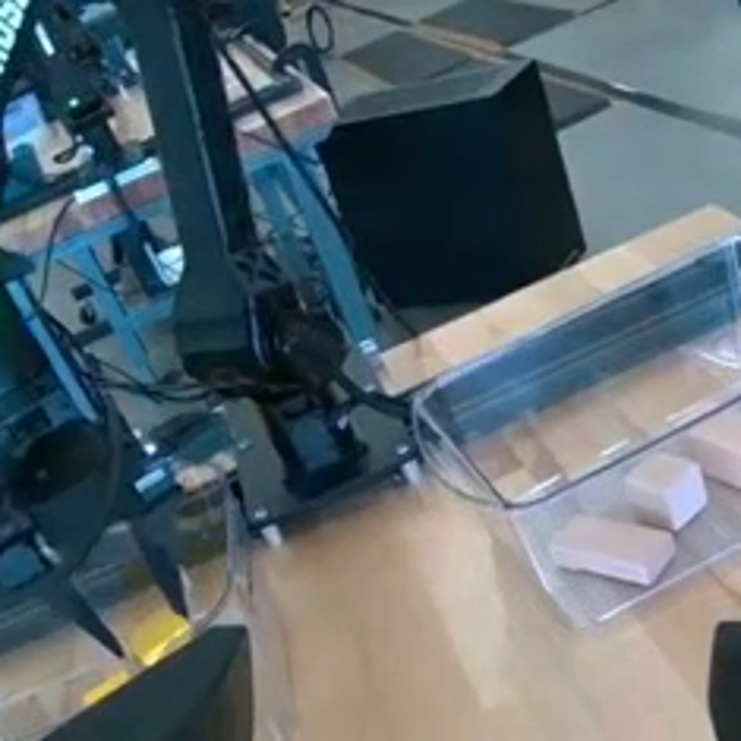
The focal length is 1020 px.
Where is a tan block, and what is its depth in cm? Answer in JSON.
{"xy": [616, 550], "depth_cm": 55.2}
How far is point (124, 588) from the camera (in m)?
0.699
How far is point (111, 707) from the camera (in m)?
0.082
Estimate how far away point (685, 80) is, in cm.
370.6
